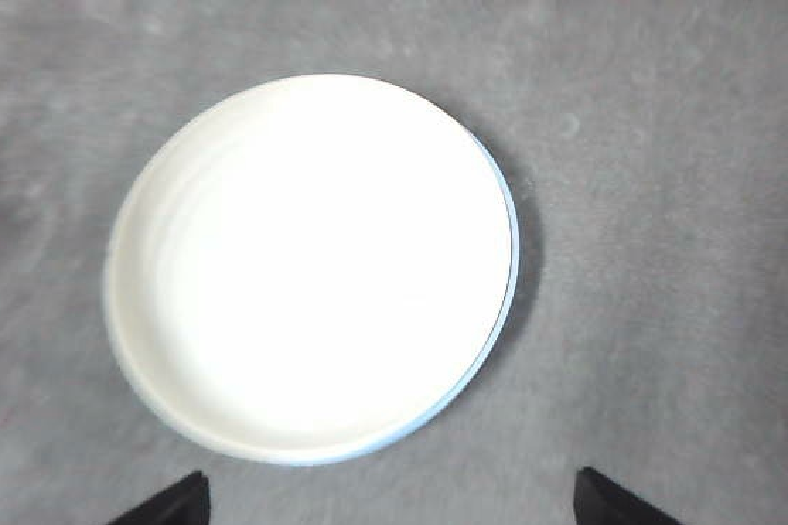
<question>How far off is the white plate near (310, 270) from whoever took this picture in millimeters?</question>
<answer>345</answer>
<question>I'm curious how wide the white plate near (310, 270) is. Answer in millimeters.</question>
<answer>211</answer>
